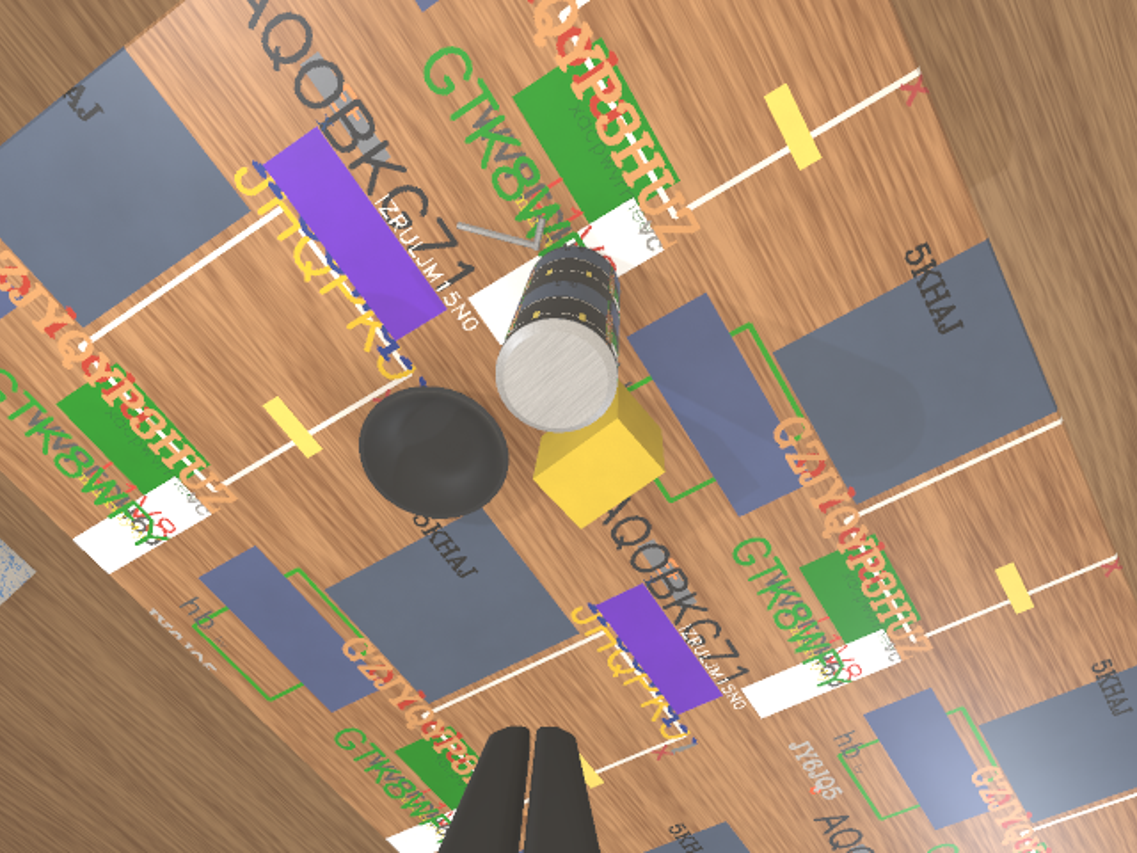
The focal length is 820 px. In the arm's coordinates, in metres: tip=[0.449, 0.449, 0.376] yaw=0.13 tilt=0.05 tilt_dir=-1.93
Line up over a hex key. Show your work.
Hex key: pixel (507, 237)
Where the gripper would land: (603, 211)
Error right in the picture ≈ -0.053 m
Error up in the picture ≈ -0.013 m
Picture right, in the arm's axes = (cos(yaw), sin(yaw)) = (cos(0.13), sin(0.13)) = (0.992, 0.130)
Picture up, in the arm's axes = (-sin(yaw), cos(yaw)) = (-0.130, 0.992)
Move = error right × picture right + error up × picture up = -0.053 × (0.992, 0.130) + (-0.013) × (-0.130, 0.992) = (-0.051, -0.020) m
Goal = tip + move = (0.449, 0.449) + (-0.051, -0.020) = (0.398, 0.429) m
Distance to move = √((-0.051)² + (-0.020)²) = 0.055 m
Already lined up (within 0.02 m)? 0.055 ≥ 0.02, so no
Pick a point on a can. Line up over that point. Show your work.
Can: pixel (564, 342)
Where the gripper would land: (603, 211)
Error right in the picture ≈ -0.013 m
Error up in the picture ≈ -0.027 m
Picture right, in the arm's axes = (cos(yaw), sin(yaw)) = (cos(0.13), sin(0.13)) = (0.992, 0.130)
Picture up, in the arm's axes = (-sin(yaw), cos(yaw)) = (-0.130, 0.992)
Move = error right × picture right + error up × picture up = -0.013 × (0.992, 0.130) + (-0.027) × (-0.130, 0.992) = (-0.009, -0.028) m
Goal = tip + move = (0.449, 0.449) + (-0.009, -0.028) = (0.440, 0.421) m
Distance to move = √((-0.009)² + (-0.028)²) = 0.029 m
Already lined up (within 0.02 m)? 0.029 ≥ 0.02, so no
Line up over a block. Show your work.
Block: pixel (601, 461)
Where the gripper would land: (603, 211)
Error right in the picture ≈ 0.001 m
Error up in the picture ≈ -0.126 m
Picture right, in the arm's axes = (cos(yaw), sin(yaw)) = (cos(0.13), sin(0.13)) = (0.992, 0.130)
Picture up, in the arm's axes = (-sin(yaw), cos(yaw)) = (-0.130, 0.992)
Move = error right × picture right + error up × picture up = 0.001 × (0.992, 0.130) + (-0.126) × (-0.130, 0.992) = (0.017, -0.125) m
Goal = tip + move = (0.449, 0.449) + (0.017, -0.125) = (0.466, 0.324) m
Distance to move = √(0.017² + (-0.125)²) = 0.126 m
Already lined up (within 0.02 m)? 0.126 ≥ 0.02, so no
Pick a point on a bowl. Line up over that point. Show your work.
Bowl: pixel (434, 452)
Where the gripper would land: (603, 211)
Error right in the picture ≈ -0.106 m
Error up in the picture ≈ -0.148 m
Picture right, in the arm's axes = (cos(yaw), sin(yaw)) = (cos(0.13), sin(0.13)) = (0.992, 0.130)
Picture up, in the arm's axes = (-sin(yaw), cos(yaw)) = (-0.130, 0.992)
Move = error right × picture right + error up × picture up = -0.106 × (0.992, 0.130) + (-0.148) × (-0.130, 0.992) = (-0.086, -0.161) m
Goal = tip + move = (0.449, 0.449) + (-0.086, -0.161) = (0.363, 0.288) m
Distance to move = √((-0.086)² + (-0.161)²) = 0.183 m
Already lined up (within 0.02 m)? 0.183 ≥ 0.02, so no
